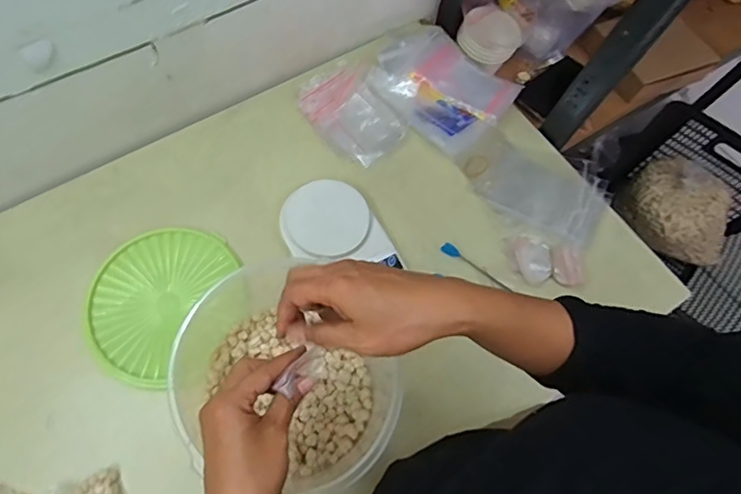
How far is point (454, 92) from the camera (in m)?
0.787
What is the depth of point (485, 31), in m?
0.870
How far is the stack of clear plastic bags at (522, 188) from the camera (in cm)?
75.2
